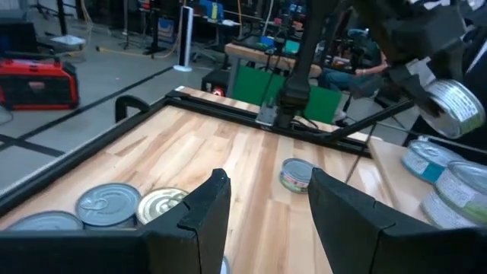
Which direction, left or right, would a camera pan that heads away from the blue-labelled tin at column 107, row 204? right
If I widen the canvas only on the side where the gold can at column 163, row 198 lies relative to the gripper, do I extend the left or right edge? left
